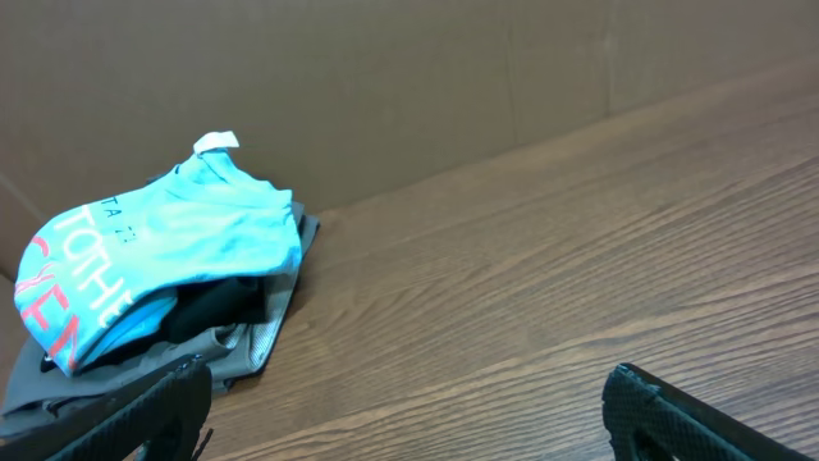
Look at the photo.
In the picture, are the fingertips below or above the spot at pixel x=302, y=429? The fingertips appear above the spot at pixel x=302, y=429 in the picture.
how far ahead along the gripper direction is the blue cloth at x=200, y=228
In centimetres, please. 27.6 centimetres ahead.
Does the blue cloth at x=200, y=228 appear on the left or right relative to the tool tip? That's left.
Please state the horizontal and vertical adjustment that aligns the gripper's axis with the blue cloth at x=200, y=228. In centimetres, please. You'd move 19.6 centimetres left and 9.5 centimetres down.
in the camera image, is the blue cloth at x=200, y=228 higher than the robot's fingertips Yes.
